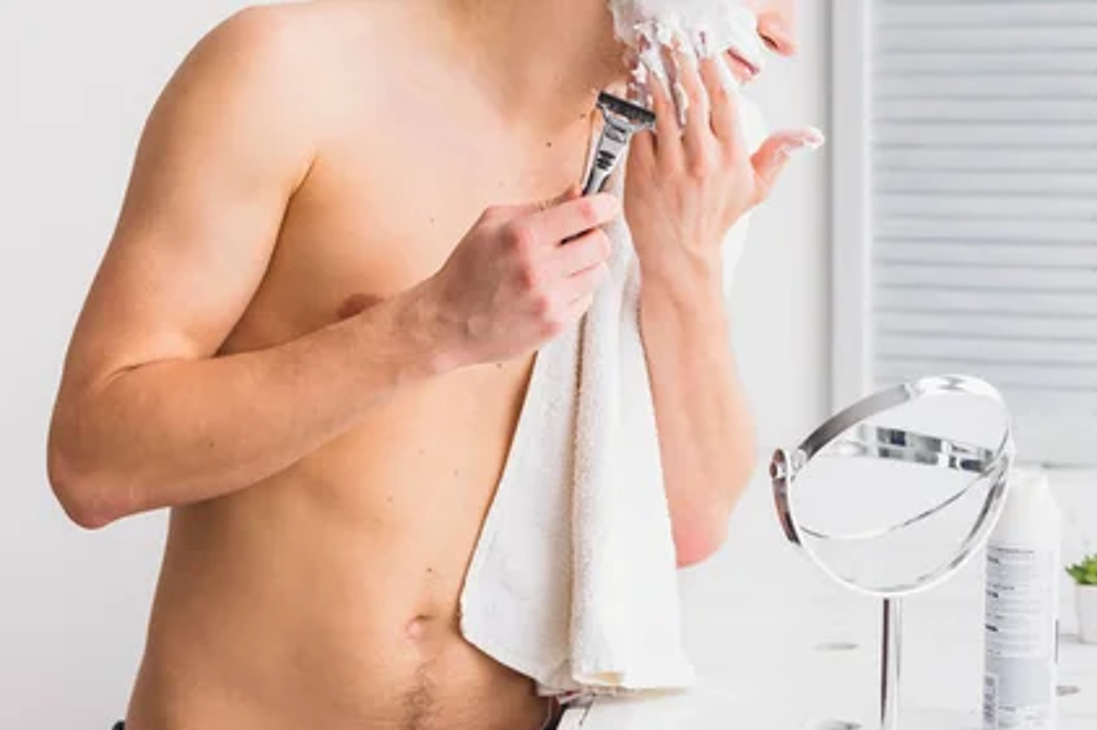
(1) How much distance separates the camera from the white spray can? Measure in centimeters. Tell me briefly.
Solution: 236 cm, roughly.
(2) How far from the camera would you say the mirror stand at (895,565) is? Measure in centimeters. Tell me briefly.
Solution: I'd estimate 230 cm.
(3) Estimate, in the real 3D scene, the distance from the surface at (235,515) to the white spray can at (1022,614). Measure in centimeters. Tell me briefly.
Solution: Best guess: 58 cm.
